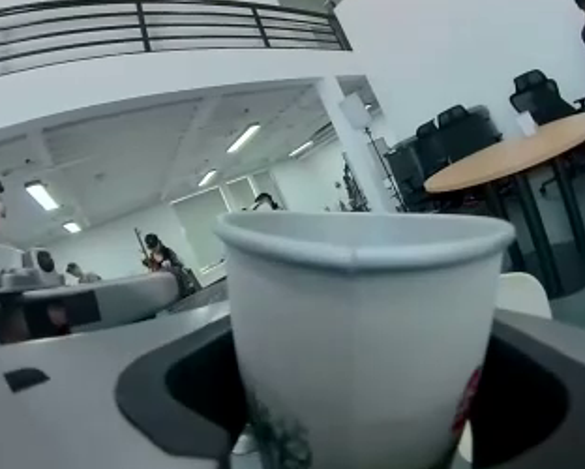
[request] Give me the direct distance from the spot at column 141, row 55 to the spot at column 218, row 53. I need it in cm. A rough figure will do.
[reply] About 80cm.
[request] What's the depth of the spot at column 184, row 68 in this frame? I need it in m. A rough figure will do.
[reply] That's 2.47m.
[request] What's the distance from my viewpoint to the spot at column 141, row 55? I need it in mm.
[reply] I'd estimate 2250mm.
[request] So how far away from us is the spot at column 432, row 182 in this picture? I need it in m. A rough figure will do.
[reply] Around 1.29m.
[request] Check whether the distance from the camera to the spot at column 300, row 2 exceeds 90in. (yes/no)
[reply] yes
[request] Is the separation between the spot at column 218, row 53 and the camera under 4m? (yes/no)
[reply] yes
